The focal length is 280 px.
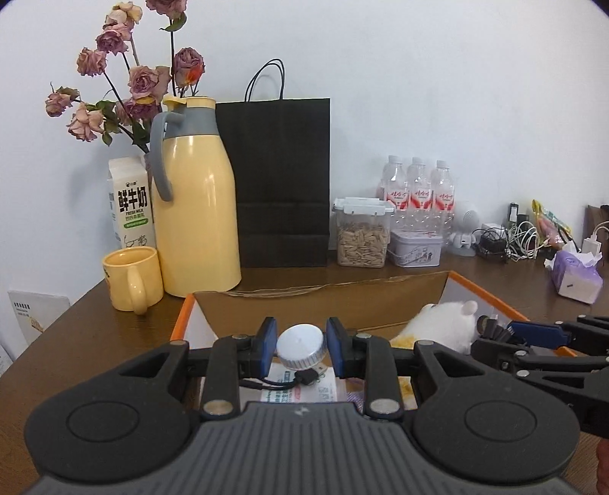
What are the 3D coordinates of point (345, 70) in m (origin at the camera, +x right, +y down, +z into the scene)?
(0.099, -0.422, 0.548)

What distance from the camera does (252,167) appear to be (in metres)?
0.516

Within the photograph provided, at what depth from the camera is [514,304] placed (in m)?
0.385

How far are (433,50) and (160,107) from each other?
2.126 ft

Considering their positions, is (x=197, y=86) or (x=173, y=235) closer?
(x=173, y=235)

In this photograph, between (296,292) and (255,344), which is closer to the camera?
(255,344)

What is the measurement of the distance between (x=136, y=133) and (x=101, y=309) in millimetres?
341

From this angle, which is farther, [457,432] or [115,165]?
[115,165]

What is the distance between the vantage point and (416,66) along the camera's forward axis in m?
0.543

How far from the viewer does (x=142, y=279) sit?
0.363 meters

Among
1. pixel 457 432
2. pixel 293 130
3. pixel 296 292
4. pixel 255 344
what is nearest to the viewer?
pixel 457 432

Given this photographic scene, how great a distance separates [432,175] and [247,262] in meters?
0.472

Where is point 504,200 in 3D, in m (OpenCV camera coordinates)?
(0.584, -0.158, 0.658)

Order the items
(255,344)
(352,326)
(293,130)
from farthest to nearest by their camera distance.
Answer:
(293,130)
(352,326)
(255,344)

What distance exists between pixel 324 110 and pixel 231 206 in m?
0.242

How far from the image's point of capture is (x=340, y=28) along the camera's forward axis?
51.0 centimetres

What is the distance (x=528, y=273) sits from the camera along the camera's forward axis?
512 mm

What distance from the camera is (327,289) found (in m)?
0.315

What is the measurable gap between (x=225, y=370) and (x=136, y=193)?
0.497 metres

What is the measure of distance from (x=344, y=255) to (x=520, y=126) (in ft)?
2.225

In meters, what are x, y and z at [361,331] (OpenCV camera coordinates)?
(0.073, 0.096, 0.342)

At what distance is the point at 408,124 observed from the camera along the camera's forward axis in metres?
0.592

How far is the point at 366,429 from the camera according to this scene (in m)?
0.051
